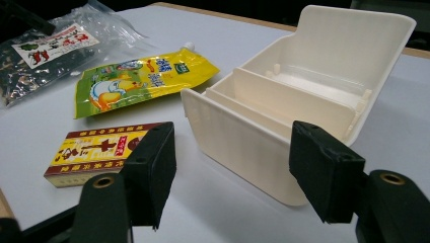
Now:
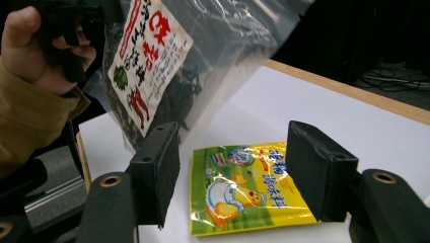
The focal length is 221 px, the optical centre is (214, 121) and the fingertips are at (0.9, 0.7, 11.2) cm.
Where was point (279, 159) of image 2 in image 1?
[164, 63]
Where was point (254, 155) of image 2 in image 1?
[142, 63]
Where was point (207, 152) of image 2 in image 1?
[97, 69]
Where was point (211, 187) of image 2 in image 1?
[96, 85]
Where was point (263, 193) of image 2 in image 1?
[145, 82]
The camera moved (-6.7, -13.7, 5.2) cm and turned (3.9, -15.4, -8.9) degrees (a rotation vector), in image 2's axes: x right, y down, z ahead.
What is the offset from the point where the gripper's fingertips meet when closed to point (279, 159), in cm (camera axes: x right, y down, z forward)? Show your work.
Same point in image 1: (164, 63)
Lens distortion: small
With the camera's turn undone = (164, 63) rotated by (-3.9, 15.4, 8.9) degrees = (232, 78)
Shift in y = 78 − 159 = -81 px
Pixels from centre = 78 − 121 = -43 px
Depth = (focal length × move down − pixels from centre × move ahead) / shift = (221 × (-13.7) − (-43) × 5.2) / (-81) = (-3027.7 − (-223.6)) / (-81) = -2804.1 / (-81) = 34.6 cm
Right of the camera = (x − centre x) × depth / focal length = (279 − 214) × 34.6 / 221 = 10.2 cm
Down from the camera = (y − centre y) × depth / focal length = (159 − 121) × 34.6 / 221 = 5.9 cm
Offset = (right, down, depth) − fingertips = (10.2, 5.9, 34.6) − (0.9, 0.7, 11.2) = (9.3, 5.2, 23.4) cm
Would the fingertips close on that exact spot? no
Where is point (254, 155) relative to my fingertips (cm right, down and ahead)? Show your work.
Same point in image 1: (142, 63)
Lens distortion: small
With the camera's turn undone = (142, 63) rotated by (-3.9, 15.4, 8.9) degrees = (212, 76)
Shift in y = 76 − 155 = -79 px
Pixels from centre = 76 − 121 = -45 px
Depth = (focal length × move down − pixels from centre × move ahead) / shift = (221 × (-13.7) − (-45) × 5.2) / (-79) = (-3027.7 − (-234)) / (-79) = -2793.7 / (-79) = 35.4 cm
Right of the camera = (x − centre x) × depth / focal length = (254 − 214) × 35.4 / 221 = 6.4 cm
Down from the camera = (y − centre y) × depth / focal length = (155 − 121) × 35.4 / 221 = 5.4 cm
Offset = (right, down, depth) − fingertips = (6.4, 5.4, 35.4) − (0.9, 0.7, 11.2) = (5.5, 4.7, 24.2) cm
Would the fingertips close on that exact spot? no
